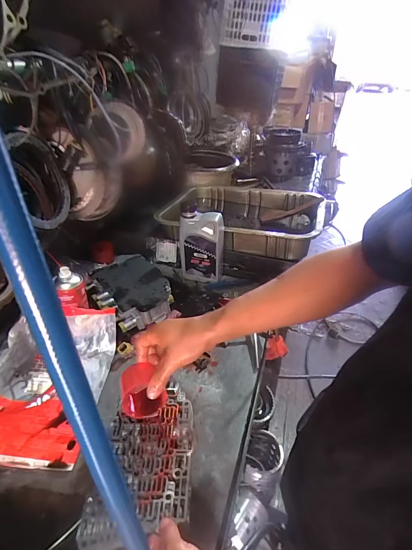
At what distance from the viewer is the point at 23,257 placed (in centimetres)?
9.9

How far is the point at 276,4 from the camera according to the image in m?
1.45

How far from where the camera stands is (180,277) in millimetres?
911

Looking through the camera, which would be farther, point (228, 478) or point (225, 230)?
point (225, 230)

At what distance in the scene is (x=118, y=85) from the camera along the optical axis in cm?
80.1

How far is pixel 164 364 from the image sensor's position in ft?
1.43

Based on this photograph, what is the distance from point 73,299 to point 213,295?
0.34 m

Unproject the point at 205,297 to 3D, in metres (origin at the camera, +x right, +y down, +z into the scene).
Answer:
(0.000, 0.057, 0.808)

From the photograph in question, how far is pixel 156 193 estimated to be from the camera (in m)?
1.07

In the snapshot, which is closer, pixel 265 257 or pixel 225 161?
pixel 265 257

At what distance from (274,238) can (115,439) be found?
1.873 ft

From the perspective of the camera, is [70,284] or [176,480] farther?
[70,284]

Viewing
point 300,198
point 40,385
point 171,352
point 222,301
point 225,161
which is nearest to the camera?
point 171,352

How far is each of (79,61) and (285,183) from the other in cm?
99.8

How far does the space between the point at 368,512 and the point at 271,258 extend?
66.4 centimetres

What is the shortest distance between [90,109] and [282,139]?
895 mm

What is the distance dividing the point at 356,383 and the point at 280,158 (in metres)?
1.22

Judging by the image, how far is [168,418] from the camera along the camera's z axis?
509mm

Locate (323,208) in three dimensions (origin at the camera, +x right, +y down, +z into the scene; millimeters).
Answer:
(343, -193, 920)

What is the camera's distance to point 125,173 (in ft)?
2.65

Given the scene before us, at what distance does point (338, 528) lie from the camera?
27.2 centimetres

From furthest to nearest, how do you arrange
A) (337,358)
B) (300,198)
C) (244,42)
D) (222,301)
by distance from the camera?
(337,358)
(244,42)
(300,198)
(222,301)

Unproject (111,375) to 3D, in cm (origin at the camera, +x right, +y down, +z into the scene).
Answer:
(-19.6, 21.0, 65.9)
